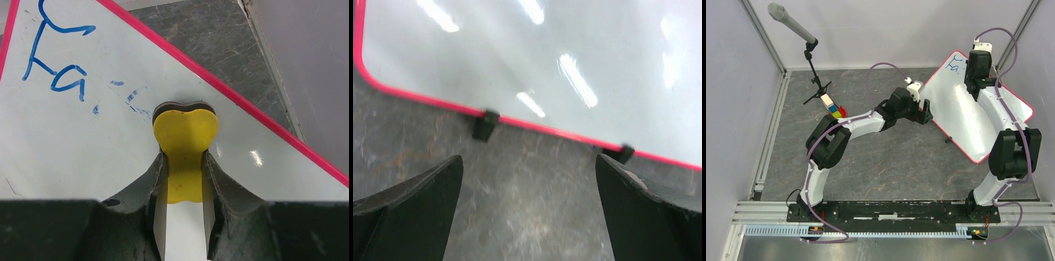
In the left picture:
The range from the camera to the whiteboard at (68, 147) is 19.7 cm.
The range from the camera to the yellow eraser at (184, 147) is 13.8 cm.
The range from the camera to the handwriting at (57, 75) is 17.4 cm.
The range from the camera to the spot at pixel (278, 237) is 3.3 cm.
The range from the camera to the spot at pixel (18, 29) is 16.9 cm.
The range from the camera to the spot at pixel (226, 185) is 9.1 cm.
